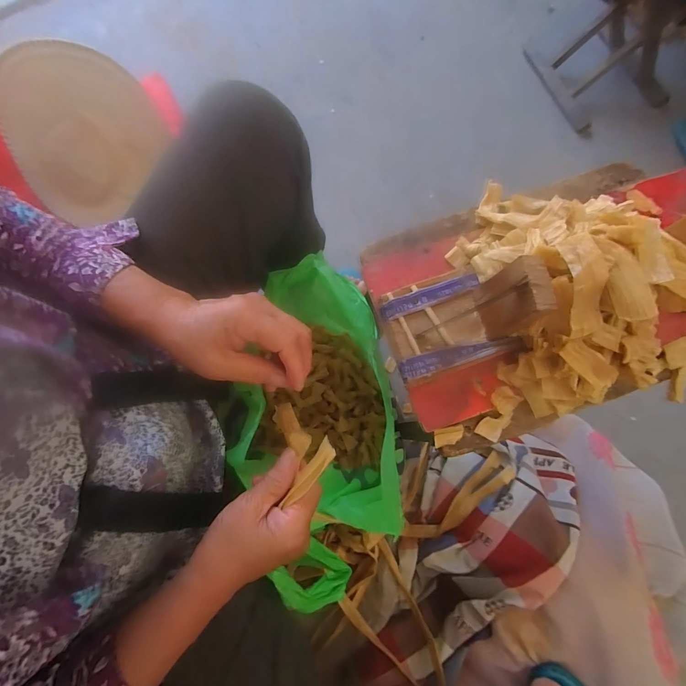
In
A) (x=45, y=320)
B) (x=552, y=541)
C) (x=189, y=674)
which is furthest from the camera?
(x=552, y=541)

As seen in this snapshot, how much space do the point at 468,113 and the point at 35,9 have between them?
4.087 feet

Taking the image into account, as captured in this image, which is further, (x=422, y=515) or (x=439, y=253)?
(x=422, y=515)

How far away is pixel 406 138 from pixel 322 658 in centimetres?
118.8

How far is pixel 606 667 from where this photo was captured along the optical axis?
50.4cm

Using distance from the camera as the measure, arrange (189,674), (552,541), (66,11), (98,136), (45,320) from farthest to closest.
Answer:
(66,11) > (98,136) > (552,541) > (189,674) > (45,320)

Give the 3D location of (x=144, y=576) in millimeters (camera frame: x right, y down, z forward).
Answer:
(-170, 200, 297)

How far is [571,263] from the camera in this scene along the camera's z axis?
248mm

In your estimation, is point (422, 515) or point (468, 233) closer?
point (468, 233)

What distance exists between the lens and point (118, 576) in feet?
0.876

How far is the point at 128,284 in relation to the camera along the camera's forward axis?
277mm

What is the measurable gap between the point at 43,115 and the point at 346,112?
26.77 inches

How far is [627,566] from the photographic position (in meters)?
0.520

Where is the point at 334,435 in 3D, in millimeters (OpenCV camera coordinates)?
(-16, 161, 607)

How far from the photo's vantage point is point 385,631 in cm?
59.9

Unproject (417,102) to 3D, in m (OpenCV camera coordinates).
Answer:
(0.211, -0.679, 0.979)

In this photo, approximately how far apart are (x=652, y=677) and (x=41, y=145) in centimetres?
134.3

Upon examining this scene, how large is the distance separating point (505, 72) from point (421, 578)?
4.334 feet

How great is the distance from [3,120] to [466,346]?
88.4 centimetres

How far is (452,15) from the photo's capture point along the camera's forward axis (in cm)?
102.3

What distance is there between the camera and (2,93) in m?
0.606

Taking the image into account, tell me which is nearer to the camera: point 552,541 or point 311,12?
point 552,541

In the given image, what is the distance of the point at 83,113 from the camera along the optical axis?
2.232ft
